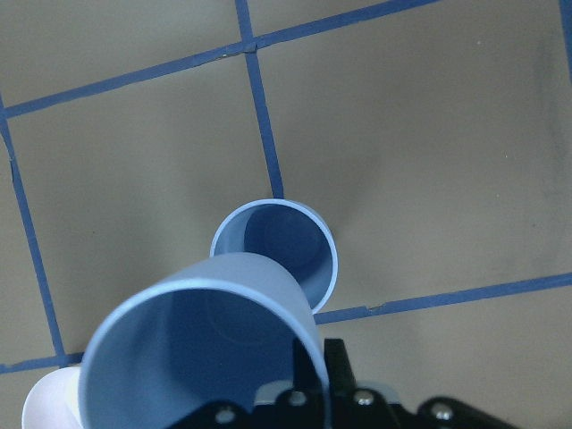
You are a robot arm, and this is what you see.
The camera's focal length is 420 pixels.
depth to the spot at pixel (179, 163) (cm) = 36.0
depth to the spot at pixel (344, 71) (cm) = 33.2
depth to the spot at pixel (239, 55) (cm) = 34.4
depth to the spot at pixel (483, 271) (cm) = 33.1
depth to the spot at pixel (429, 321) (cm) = 34.1
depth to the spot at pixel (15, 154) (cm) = 38.2
